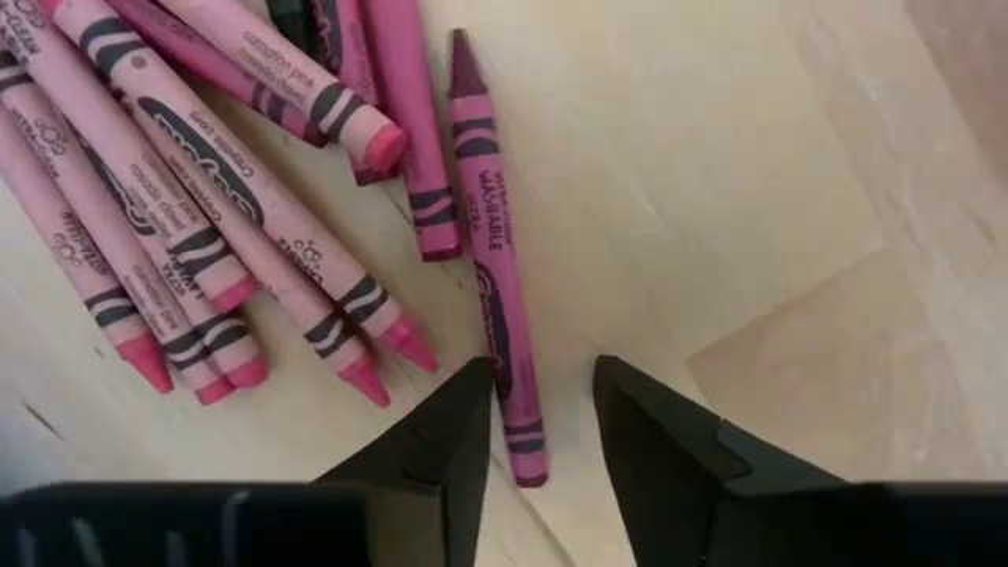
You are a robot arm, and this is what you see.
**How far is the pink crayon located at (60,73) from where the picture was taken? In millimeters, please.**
86 millimeters

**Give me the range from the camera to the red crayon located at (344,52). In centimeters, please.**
8.7 centimeters

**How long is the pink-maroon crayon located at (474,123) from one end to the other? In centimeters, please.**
9.1 centimeters

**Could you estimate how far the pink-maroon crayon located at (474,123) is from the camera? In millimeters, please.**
92 millimeters

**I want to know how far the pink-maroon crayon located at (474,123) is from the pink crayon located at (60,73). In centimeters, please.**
7.1 centimeters

